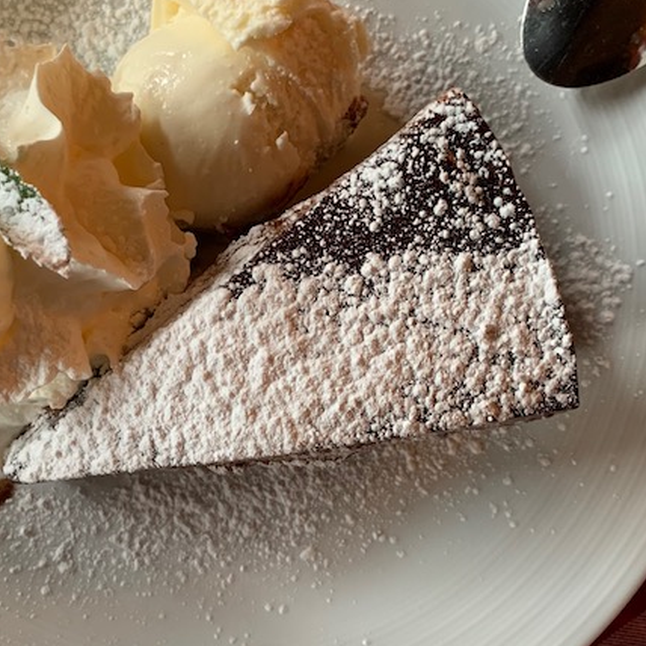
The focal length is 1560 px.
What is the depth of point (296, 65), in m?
0.358
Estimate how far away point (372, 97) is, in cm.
39.1
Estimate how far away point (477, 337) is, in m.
0.345
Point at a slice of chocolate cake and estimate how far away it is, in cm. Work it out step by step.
Position in the image: (341, 322)
Opposite edges: (6, 471), (536, 236)
Span in the image = √((536 − 6)² + (471 − 236)²) = 580 px
Real span ≈ 13.0 cm
Distance = focal length × real span / span in the image = 1560 × 13.0 / 580 = 35.0 cm
